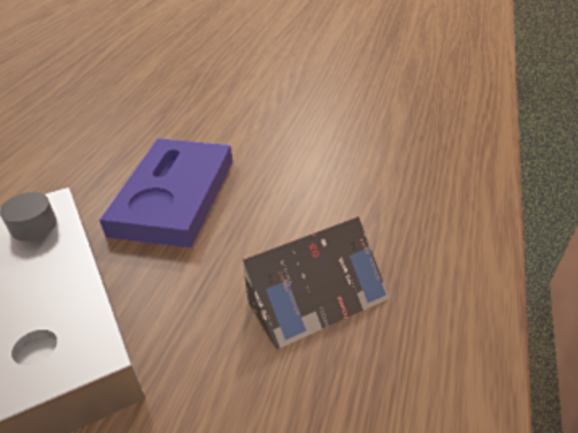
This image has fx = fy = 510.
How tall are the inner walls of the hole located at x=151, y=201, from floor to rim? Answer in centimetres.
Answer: About 0.4 centimeters.
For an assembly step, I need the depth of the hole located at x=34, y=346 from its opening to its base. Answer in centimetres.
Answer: About 0.7 centimeters.
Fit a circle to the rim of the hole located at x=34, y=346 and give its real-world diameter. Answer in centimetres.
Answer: About 2.2 centimeters.
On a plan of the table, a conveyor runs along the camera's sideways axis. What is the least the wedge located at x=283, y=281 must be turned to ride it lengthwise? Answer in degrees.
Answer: About 27 deg.
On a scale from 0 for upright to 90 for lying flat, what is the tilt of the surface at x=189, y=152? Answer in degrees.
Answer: About 90 deg.
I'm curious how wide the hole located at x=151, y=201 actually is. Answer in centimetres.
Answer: About 3.3 centimeters.
